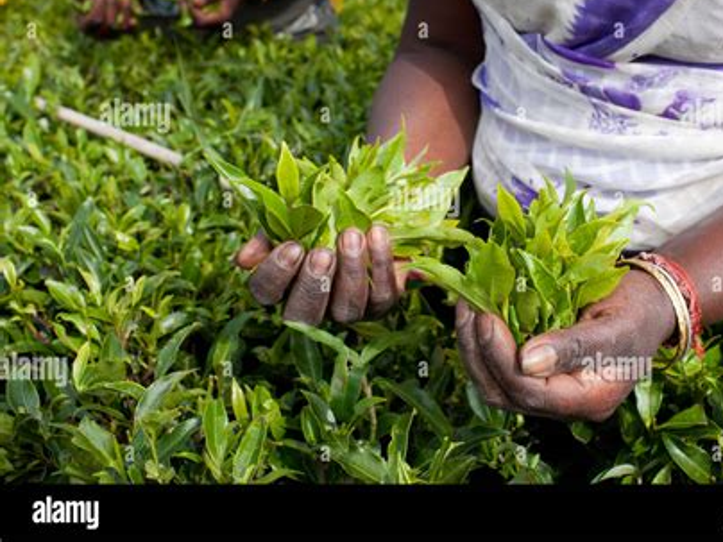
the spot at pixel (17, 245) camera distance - 1.43m.
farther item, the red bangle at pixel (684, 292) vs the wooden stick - The wooden stick.
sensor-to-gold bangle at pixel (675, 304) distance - 1.13m.
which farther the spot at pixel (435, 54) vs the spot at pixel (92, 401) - The spot at pixel (435, 54).
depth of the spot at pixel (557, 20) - 1.31m.
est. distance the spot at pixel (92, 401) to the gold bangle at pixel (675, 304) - 0.45m.
